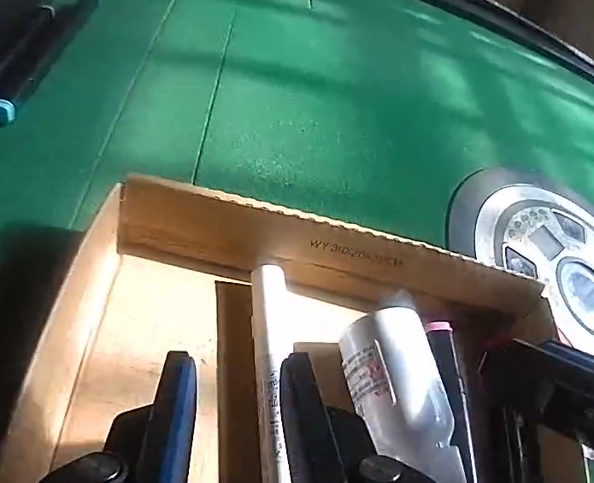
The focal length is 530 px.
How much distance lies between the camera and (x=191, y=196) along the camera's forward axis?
201 mm

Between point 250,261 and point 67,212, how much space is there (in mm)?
86

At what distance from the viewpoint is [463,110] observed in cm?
40.8

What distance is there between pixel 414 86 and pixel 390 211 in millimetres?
159

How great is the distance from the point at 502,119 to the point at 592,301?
18.7 centimetres

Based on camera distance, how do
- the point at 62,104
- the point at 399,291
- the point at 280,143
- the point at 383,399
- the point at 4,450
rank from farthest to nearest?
1. the point at 280,143
2. the point at 62,104
3. the point at 399,291
4. the point at 383,399
5. the point at 4,450

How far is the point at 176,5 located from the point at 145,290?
26.2cm

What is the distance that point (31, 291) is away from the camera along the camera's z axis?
0.19 m

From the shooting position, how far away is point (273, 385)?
0.18 meters

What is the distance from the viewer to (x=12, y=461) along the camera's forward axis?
121mm

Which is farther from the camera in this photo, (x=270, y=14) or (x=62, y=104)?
(x=270, y=14)

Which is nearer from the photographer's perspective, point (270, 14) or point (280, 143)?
point (280, 143)

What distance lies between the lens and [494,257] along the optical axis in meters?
0.30

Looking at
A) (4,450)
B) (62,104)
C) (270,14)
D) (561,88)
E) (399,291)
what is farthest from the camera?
(561,88)

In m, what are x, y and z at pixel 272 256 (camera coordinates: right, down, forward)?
(-0.010, 0.007, 0.221)

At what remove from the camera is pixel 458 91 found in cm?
42.9

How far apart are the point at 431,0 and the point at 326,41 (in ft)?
0.80

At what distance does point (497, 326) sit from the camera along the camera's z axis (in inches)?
9.59

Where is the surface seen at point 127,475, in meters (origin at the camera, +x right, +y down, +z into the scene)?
(-0.027, 0.038, 0.076)

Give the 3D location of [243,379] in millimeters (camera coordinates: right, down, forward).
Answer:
(-20, 52, 195)

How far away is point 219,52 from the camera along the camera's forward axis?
343mm

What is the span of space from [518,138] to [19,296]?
39.2 cm

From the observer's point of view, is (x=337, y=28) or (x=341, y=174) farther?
(x=337, y=28)
